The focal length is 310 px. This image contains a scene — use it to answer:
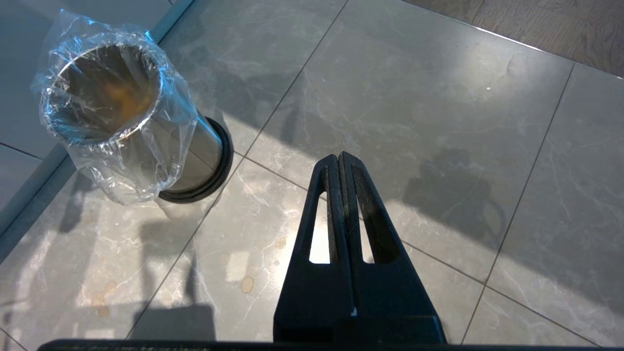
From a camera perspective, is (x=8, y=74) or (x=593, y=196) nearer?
(x=8, y=74)

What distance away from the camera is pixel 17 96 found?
58.2cm

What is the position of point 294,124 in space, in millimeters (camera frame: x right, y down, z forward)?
(-49, -124, 759)

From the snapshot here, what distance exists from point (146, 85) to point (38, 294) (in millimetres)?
540

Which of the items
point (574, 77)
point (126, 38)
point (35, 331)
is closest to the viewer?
point (126, 38)

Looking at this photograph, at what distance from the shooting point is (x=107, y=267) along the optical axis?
0.693m

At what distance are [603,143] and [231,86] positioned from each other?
0.868m

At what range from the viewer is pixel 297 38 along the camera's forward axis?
2.726 feet

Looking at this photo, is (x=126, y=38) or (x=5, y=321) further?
(x=5, y=321)

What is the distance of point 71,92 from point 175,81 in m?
0.170

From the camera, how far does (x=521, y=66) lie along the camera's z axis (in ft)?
2.457

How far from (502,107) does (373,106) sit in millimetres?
294

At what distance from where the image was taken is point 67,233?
0.725 m

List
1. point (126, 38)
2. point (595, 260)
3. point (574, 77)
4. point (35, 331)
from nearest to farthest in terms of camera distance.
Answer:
point (126, 38), point (595, 260), point (35, 331), point (574, 77)

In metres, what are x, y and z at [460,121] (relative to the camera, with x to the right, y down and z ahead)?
(0.336, -0.127, 0.721)

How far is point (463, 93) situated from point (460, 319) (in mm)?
497

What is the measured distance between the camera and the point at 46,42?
570 mm

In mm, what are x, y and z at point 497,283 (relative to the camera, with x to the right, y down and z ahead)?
(360, 212, 614)

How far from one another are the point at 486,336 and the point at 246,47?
33.79 inches

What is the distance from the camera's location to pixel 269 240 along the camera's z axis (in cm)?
68.0

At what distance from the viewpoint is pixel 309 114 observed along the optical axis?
76.3 cm

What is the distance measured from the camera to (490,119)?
716 millimetres

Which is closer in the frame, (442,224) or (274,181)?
(442,224)
